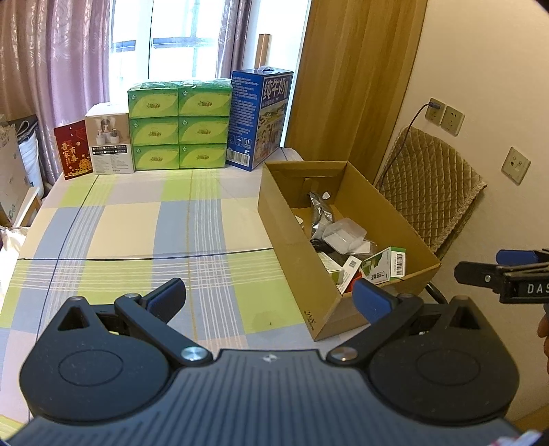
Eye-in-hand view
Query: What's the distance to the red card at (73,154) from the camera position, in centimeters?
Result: ~53.7 cm
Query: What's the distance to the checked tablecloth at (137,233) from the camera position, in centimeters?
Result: ~48.2 cm
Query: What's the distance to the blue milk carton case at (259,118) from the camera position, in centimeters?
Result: ~63.3 cm
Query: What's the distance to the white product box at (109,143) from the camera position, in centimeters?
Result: ~56.3 cm
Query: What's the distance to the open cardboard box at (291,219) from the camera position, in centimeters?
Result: ~40.1 cm
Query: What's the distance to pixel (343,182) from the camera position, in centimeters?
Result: ~60.5 cm
